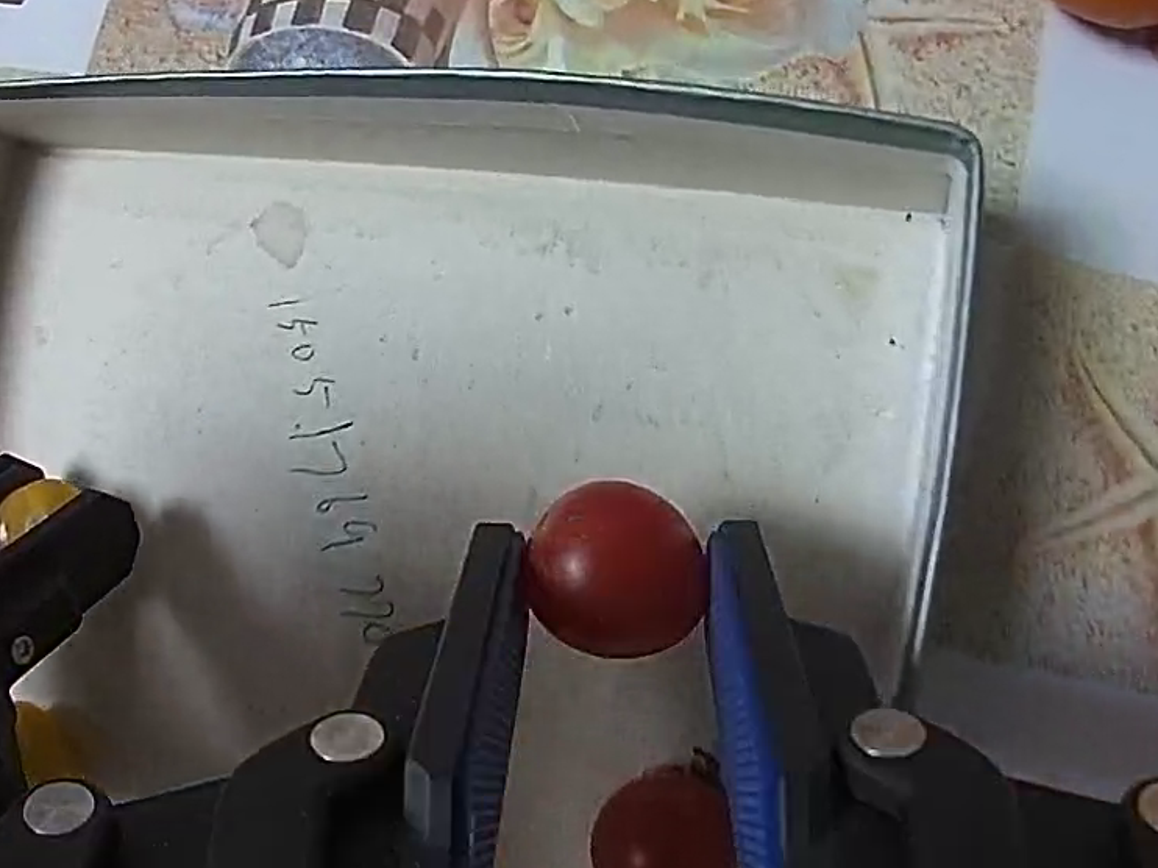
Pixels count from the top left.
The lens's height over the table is 14.8 centimetres.
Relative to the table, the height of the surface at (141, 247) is 0.0 centimetres.
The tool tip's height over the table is 1.8 centimetres.
